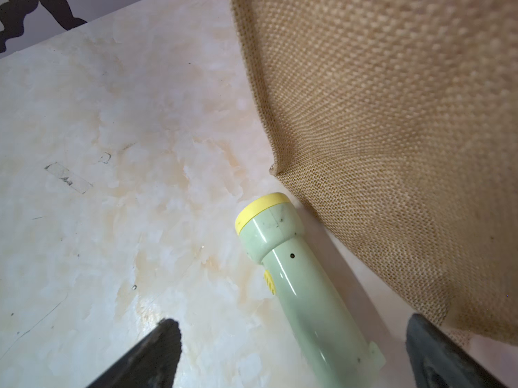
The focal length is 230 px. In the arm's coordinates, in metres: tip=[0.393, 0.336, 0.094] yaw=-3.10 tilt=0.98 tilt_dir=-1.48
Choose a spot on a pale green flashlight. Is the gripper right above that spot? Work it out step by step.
Pale green flashlight: at (304, 294)
Spot straight below the gripper: (299, 333)
Error right in the image ≈ 0.003 m
Error up in the image ≈ 0.020 m
Image right, in the arm's axes = (cos(yaw), sin(yaw)) = (cos(-3.10), sin(-3.10)) = (-0.999, -0.042)
Image up, in the arm's axes = (-sin(yaw), cos(yaw)) = (0.042, -0.999)
Move = error right × image right + error up × image up = 0.003 × (-0.999, -0.042) + 0.020 × (0.042, -0.999) = (-0.002, -0.020) m
New position = tip + move = (0.393, 0.336) + (-0.002, -0.020) = (0.391, 0.316) m
Length of the move = √((-0.002)² + (-0.020)²) = 0.02010 m
Lined up (within 0.02 m)? 0.02010 ≥ 0.02, so no
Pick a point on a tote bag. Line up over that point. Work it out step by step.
Tote bag: at (437, 143)
Spot straight below the gripper: (299, 333)
Error right in the image ≈ 0.053 m
Error up in the image ≈ 0.054 m
Image right, in the arm's axes = (cos(yaw), sin(yaw)) = (cos(-3.10), sin(-3.10)) = (-0.999, -0.042)
Image up, in the arm's axes = (-sin(yaw), cos(yaw)) = (0.042, -0.999)
Move = error right × image right + error up × image up = 0.053 × (-0.999, -0.042) + 0.054 × (0.042, -0.999) = (-0.051, -0.056) m
New position = tip + move = (0.393, 0.336) + (-0.051, -0.056) = (0.342, 0.280) m
Length of the move = √((-0.051)² + (-0.056)²) = 0.076 m
Lined up before moving (within 0.02 m)? 0.076 ≥ 0.02, so no
